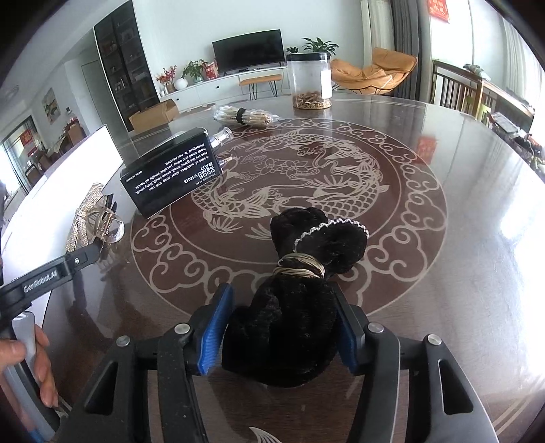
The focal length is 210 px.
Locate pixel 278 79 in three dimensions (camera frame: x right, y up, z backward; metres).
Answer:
(0.031, 1.806, -1.964)

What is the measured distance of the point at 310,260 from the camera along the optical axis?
4.45 inches

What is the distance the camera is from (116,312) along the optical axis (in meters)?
0.14

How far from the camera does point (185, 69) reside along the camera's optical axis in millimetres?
2062

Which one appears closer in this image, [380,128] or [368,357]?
[368,357]

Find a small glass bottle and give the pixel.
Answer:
(221, 136)

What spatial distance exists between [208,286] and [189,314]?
2.5cm

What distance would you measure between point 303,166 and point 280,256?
0.13 m

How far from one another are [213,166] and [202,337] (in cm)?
19.3

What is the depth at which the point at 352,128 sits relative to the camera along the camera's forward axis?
28.3 cm

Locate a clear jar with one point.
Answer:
(309, 81)

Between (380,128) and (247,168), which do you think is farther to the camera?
(380,128)

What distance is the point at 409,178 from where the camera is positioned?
0.19 metres

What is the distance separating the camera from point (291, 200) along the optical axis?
0.620 feet

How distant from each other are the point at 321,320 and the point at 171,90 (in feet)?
11.16

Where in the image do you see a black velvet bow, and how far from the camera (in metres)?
[307,245], 0.119 metres

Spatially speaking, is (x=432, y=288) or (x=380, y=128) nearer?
(x=432, y=288)

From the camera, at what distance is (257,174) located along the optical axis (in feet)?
0.74

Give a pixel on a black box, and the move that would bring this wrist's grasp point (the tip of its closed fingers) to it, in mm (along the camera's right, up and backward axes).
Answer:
[174,177], offset (-108, 97, -69)

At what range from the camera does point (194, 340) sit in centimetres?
6.9

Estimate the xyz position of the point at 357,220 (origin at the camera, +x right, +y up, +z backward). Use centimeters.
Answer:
(6.7, 1.1, -16.4)
